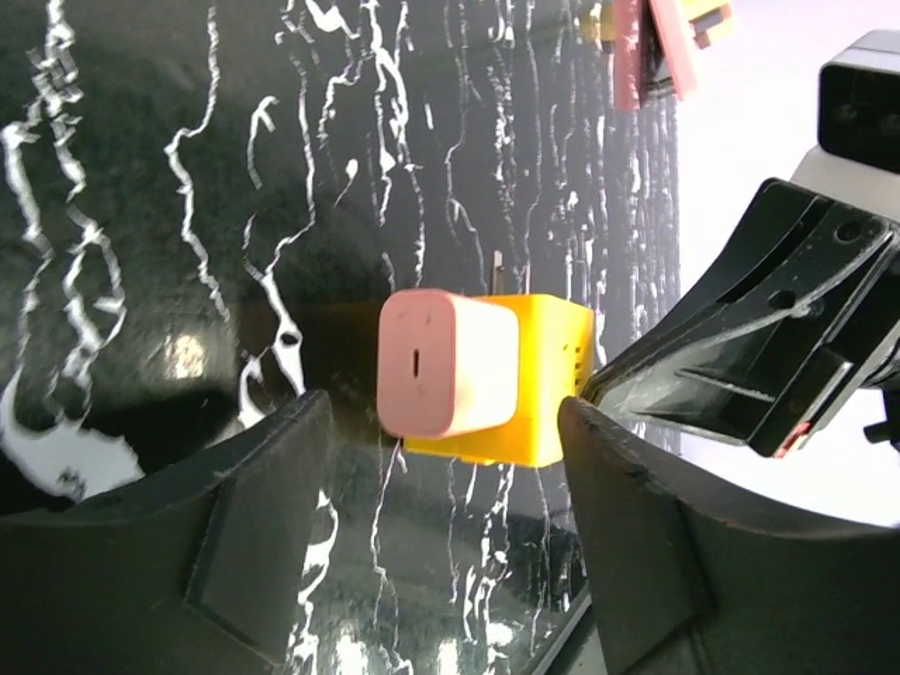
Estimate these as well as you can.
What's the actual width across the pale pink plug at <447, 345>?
4.7 cm
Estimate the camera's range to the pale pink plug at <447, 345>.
15.5 cm
